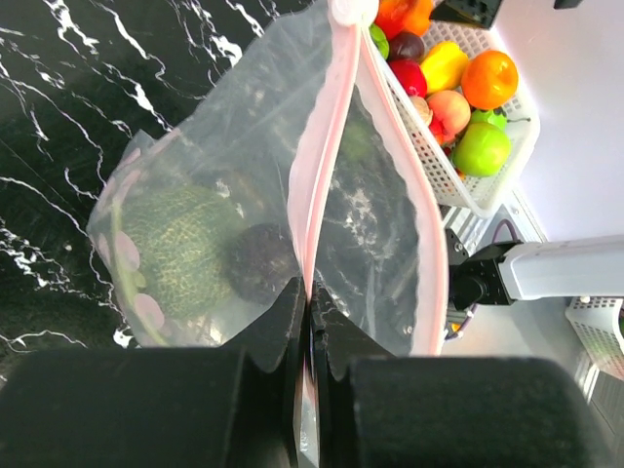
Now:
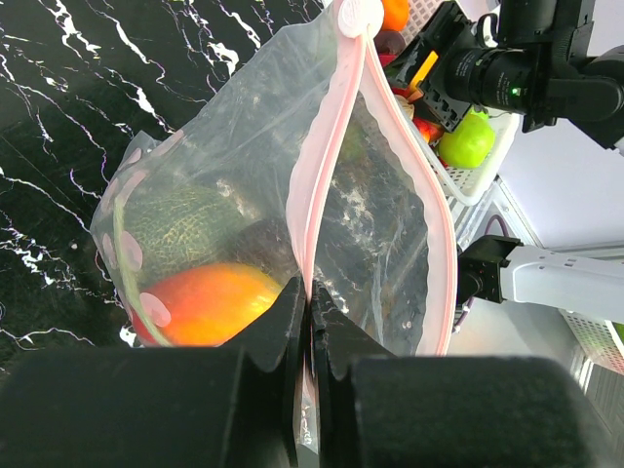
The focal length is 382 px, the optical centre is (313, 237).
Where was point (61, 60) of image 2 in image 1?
[58, 55]
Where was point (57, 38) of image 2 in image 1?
[53, 32]
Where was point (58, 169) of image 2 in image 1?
[53, 168]
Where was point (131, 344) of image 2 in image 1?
[125, 347]
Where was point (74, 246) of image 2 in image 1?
[69, 247]
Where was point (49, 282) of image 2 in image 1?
[42, 284]
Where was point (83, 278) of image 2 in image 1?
[77, 280]
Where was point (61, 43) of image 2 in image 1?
[58, 37]
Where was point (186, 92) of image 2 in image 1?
[187, 88]
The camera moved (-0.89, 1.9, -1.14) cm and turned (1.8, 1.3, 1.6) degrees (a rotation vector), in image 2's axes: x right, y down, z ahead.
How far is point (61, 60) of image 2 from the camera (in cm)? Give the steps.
In image 1: (58, 55)
Lens distortion: small
Without the rotation = (58, 55) rotated by (-1.8, -1.3, -1.6) degrees = (44, 74)
Disparity in x = 44 - 61 = -17 px
Pixels from centre = 44 - 313 = -269 px
Depth = (focal length * move right - pixels from centre * move ahead) / disparity = (382 * (-0.89) - (-269) * (-1.14)) / (-17) = (-339.98 - 306.66) / (-17) = -646.64 / (-17) = 38.0 cm
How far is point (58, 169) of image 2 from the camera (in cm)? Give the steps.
In image 1: (53, 168)
Lens distortion: small
Without the rotation = (53, 168) rotated by (-1.8, -1.3, -1.6) degrees = (40, 187)
Disparity in x = 40 - 58 = -18 px
Pixels from centre = 40 - 313 = -273 px
Depth = (focal length * move right - pixels from centre * move ahead) / disparity = (382 * (-0.89) - (-273) * (-1.14)) / (-18) = (-339.98 - 311.22) / (-18) = -651.2 / (-18) = 36.2 cm
